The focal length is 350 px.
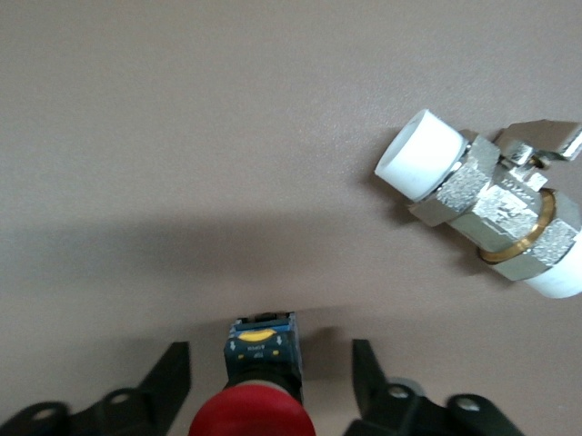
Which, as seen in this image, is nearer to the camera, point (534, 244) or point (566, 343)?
point (534, 244)

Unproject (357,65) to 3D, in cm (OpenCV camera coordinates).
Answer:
(3.0, -7.4, 16.6)

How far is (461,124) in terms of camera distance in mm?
168

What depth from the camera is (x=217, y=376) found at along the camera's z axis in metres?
0.177

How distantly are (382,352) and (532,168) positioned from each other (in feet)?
0.355

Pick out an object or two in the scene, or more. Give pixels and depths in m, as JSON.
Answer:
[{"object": "red button", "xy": [250, 414], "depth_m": 0.099}]

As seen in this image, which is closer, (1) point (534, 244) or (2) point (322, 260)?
(1) point (534, 244)

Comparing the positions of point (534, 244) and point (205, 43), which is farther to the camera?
point (205, 43)

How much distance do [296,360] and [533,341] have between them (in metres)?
0.124

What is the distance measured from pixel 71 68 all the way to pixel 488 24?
0.198 m

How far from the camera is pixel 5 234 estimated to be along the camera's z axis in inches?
6.74

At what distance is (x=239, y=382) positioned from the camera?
11.3 centimetres

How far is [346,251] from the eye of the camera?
0.173 m

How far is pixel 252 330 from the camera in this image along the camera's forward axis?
0.474 ft

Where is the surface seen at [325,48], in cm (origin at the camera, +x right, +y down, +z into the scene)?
(1.5, -8.2, 16.5)

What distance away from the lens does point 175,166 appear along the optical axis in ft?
0.555

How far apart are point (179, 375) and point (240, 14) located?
16.3 cm

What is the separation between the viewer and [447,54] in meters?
0.166
